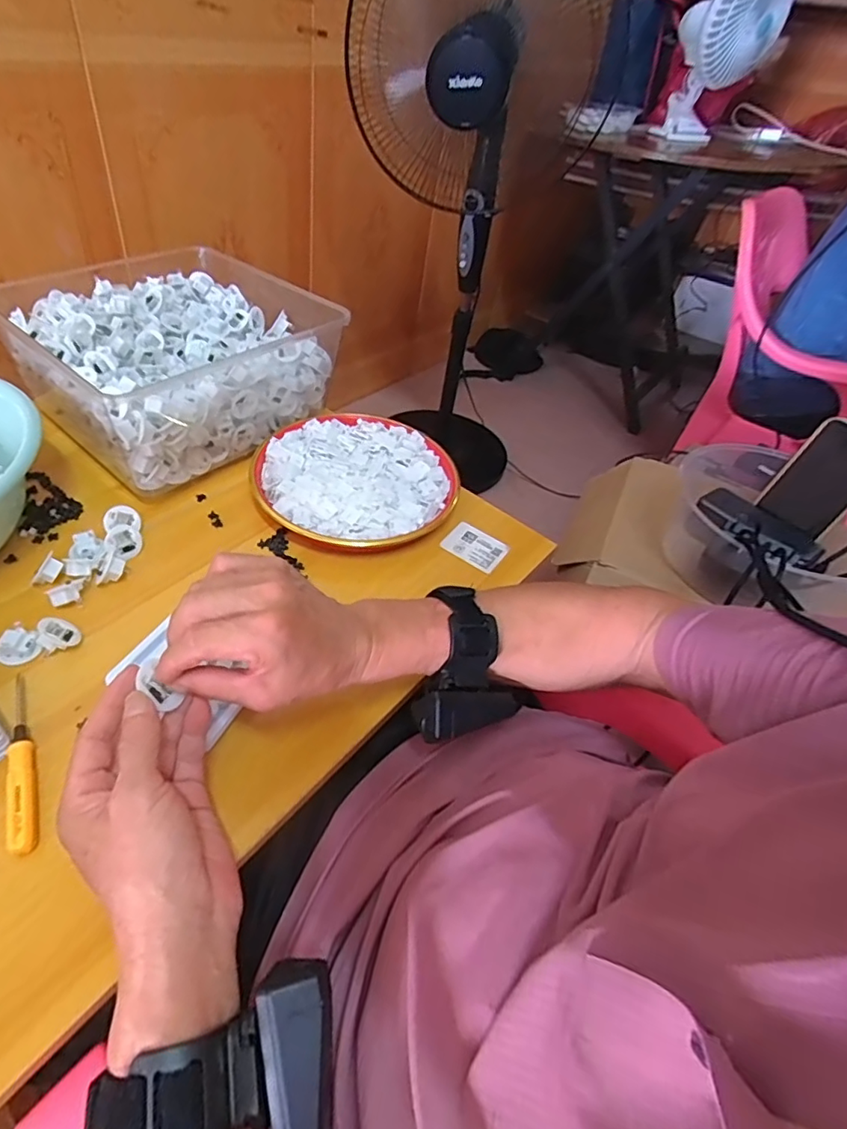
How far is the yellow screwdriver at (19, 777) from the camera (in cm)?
37.9
